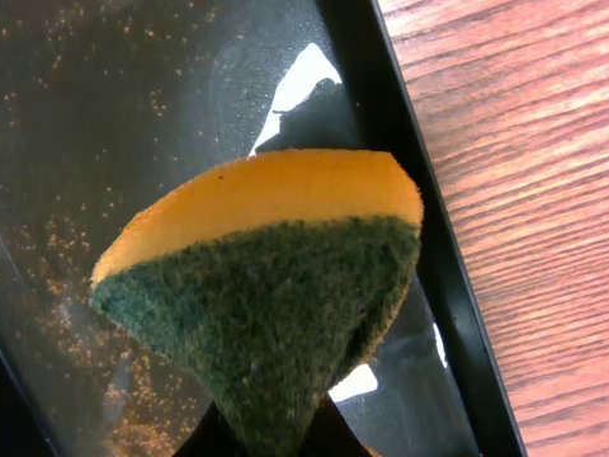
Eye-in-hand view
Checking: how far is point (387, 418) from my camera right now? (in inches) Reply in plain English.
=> The distance between the lens and point (387, 418) is 6.6 in.
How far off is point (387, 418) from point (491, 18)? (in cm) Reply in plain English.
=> Straight-line distance, point (491, 18) to point (387, 418): 14.9 cm.
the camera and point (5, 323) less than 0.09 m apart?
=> no
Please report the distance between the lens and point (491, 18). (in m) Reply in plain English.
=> Point (491, 18) is at a depth of 0.136 m.
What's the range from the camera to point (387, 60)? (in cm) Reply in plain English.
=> The distance between the lens and point (387, 60) is 10.1 cm.
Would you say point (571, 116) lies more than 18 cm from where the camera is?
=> no
